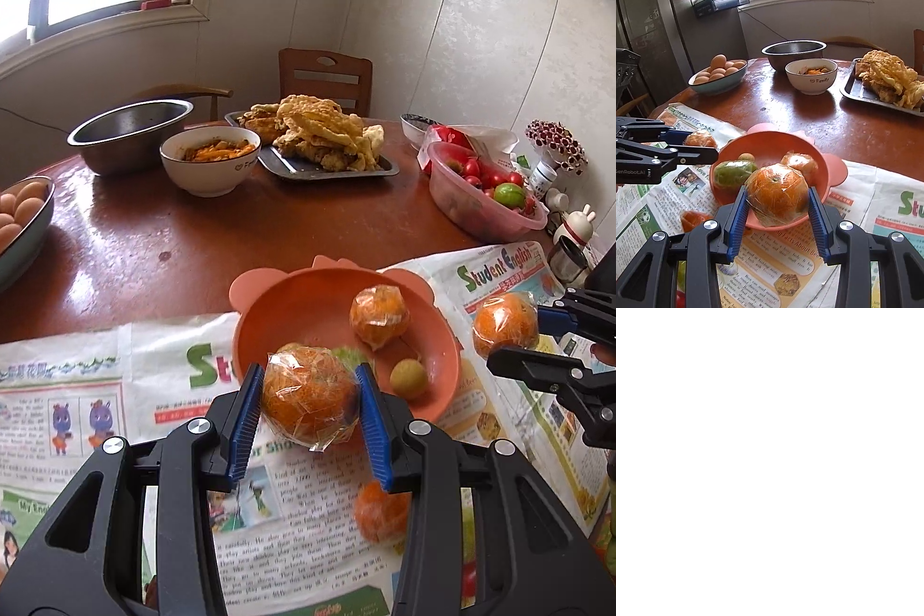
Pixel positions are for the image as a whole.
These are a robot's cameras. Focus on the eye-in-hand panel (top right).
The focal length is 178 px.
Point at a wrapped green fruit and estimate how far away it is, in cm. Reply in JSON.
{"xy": [734, 172], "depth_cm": 19.0}
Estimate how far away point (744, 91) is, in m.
0.443
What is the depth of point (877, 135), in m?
0.258
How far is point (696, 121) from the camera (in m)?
0.361
